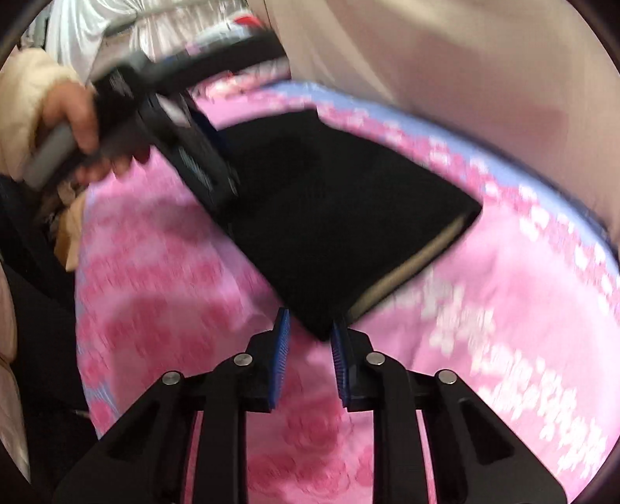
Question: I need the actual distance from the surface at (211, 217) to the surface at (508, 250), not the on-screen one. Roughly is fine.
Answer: 33 centimetres

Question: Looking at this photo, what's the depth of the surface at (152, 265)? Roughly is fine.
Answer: 20 centimetres

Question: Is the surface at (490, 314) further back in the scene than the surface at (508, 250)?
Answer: Nope

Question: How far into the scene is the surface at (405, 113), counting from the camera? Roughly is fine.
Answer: 42 centimetres

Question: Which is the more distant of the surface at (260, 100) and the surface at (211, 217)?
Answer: The surface at (260, 100)

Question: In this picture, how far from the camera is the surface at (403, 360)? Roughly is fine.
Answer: 14 centimetres

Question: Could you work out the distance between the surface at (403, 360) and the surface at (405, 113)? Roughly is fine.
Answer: 49 centimetres

